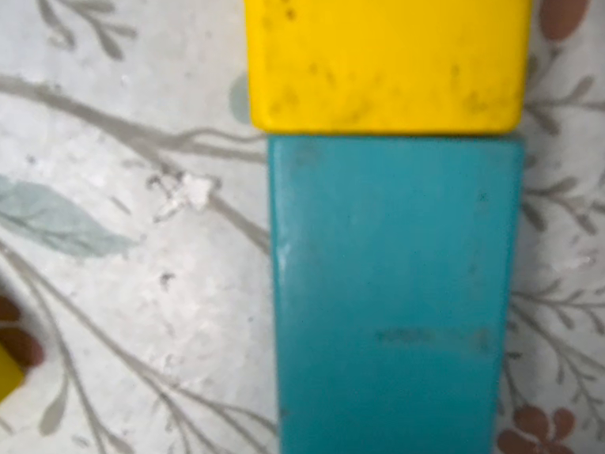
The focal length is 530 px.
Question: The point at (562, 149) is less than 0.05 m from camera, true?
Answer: Nope

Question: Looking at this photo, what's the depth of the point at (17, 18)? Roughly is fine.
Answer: Approx. 0.08 m

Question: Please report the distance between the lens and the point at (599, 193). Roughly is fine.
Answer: Approx. 0.07 m

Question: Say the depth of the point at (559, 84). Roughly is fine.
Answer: Approx. 0.07 m

